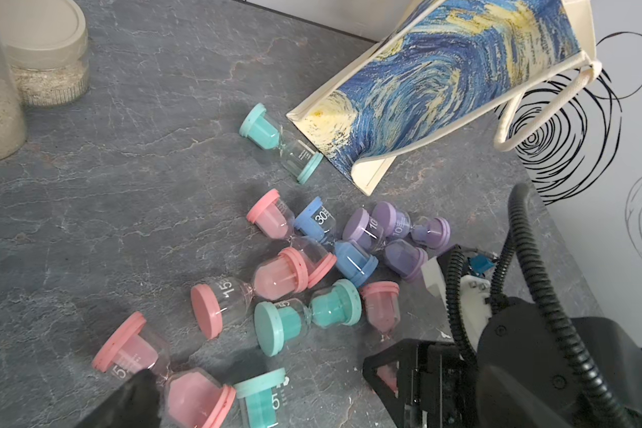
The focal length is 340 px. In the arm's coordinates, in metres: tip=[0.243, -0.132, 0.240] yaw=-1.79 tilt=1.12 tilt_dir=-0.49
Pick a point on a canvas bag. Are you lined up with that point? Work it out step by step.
Canvas bag: pixel (495, 27)
Spot straight below the gripper: (179, 410)
Offset right in the image: about 0.201 m
Offset up in the image: about 0.297 m
Image right, in the arm's axes = (cos(yaw), sin(yaw)) = (cos(-1.79), sin(-1.79)) = (-0.217, -0.976)
Image up, in the arm's axes = (-sin(yaw), cos(yaw)) = (0.976, -0.217)
Move = offset right * image right + offset up * image up = 0.201 * (-0.217, -0.976) + 0.297 * (0.976, -0.217) = (0.246, -0.261) m
New position = tip + move = (0.243, -0.132) + (0.246, -0.261) = (0.489, -0.393) m
Length of the move = sqrt(0.246^2 + (-0.261)^2) = 0.359 m
Lined up (within 0.02 m)? 0.359 >= 0.02, so no
